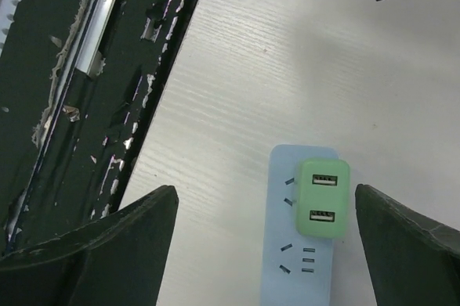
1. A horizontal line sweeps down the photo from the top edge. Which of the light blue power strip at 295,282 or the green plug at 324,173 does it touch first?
the green plug
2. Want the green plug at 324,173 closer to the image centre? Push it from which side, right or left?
right
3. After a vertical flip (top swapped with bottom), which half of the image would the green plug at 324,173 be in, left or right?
right
